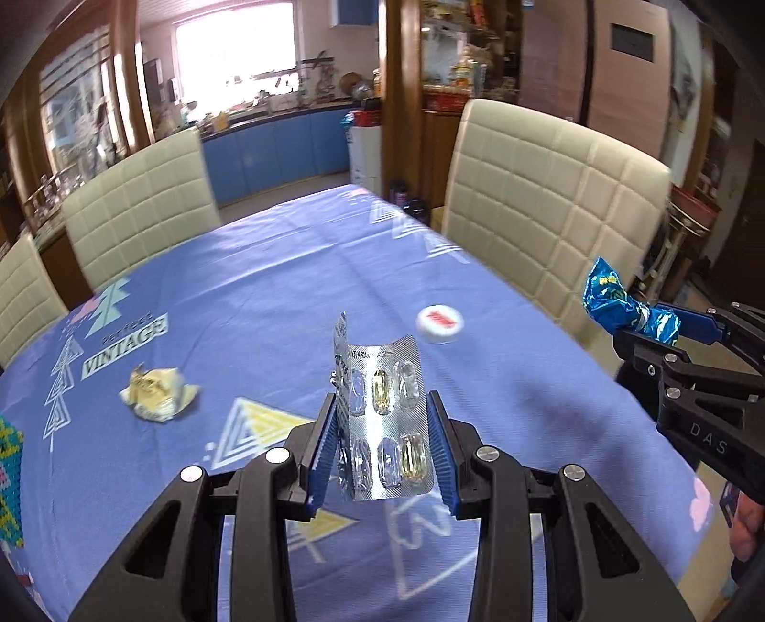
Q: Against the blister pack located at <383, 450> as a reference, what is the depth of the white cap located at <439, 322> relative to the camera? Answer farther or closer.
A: farther
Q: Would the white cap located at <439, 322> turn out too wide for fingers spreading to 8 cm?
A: nope
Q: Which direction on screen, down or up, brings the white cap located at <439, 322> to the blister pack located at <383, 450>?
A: down
